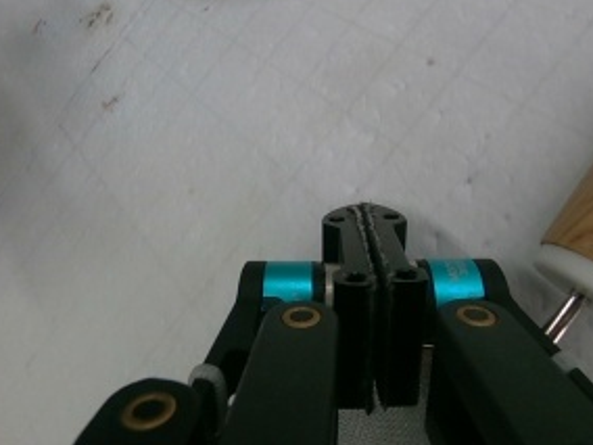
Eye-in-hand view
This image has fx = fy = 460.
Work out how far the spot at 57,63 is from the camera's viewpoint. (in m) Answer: 0.221 m.
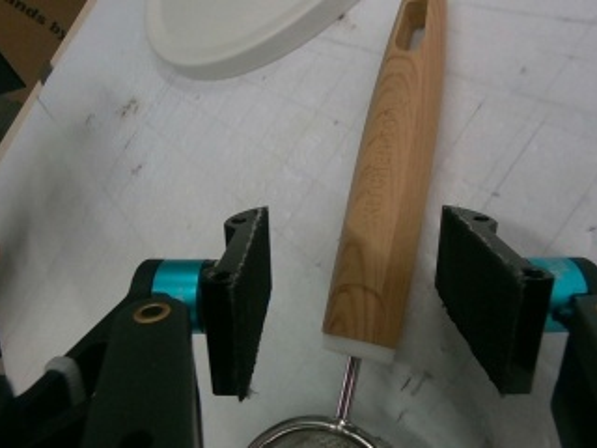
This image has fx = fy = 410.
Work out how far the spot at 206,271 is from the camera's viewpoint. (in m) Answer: 0.077 m.
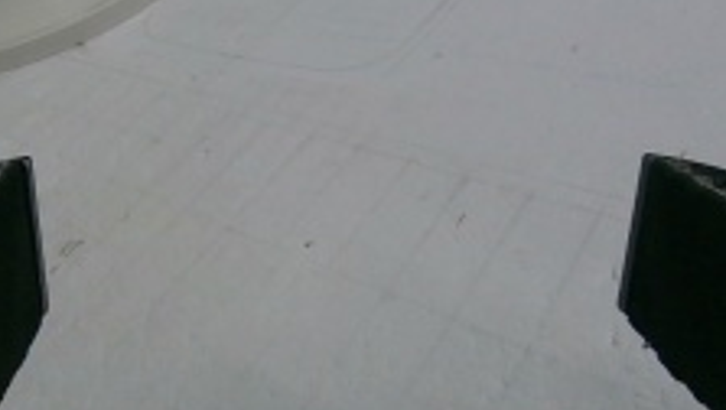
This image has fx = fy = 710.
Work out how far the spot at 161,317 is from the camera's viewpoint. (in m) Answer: 0.200 m.
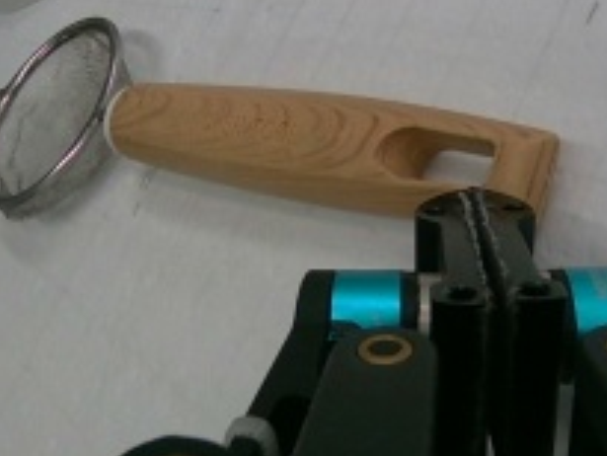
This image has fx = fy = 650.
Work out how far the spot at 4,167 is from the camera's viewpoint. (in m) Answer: 0.248 m.
